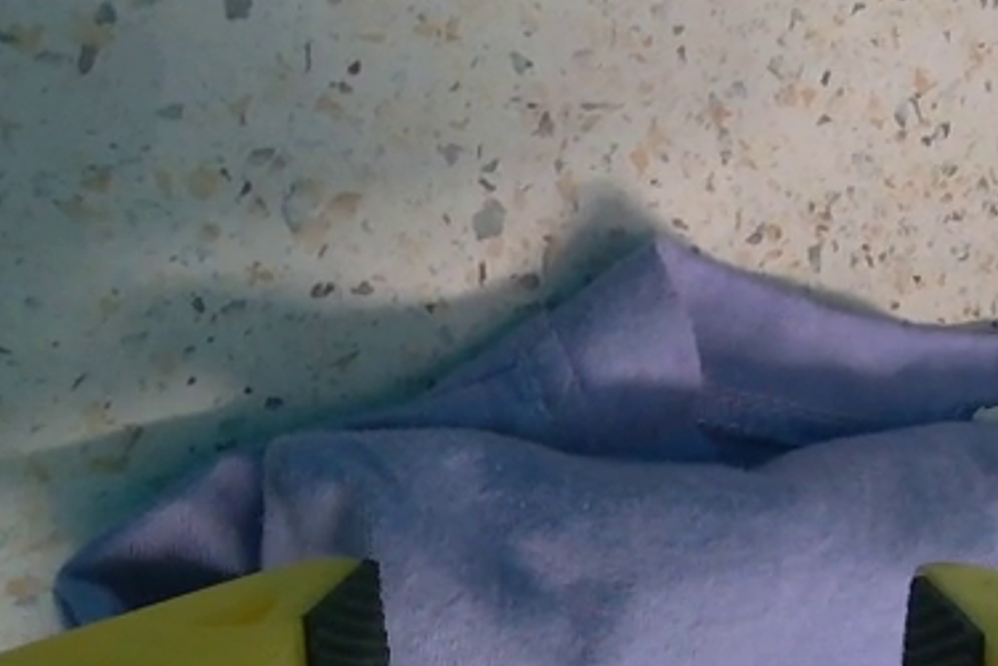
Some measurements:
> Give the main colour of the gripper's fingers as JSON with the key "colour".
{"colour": "yellow"}
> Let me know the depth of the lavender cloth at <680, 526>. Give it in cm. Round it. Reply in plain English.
The z-distance from the camera to the lavender cloth at <680, 526> is 12cm.
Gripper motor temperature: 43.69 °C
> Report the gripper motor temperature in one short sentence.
The gripper motor temperature is 43.69 °C.
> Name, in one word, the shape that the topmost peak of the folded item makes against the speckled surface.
Triangular
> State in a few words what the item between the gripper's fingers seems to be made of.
Soft woven fabric
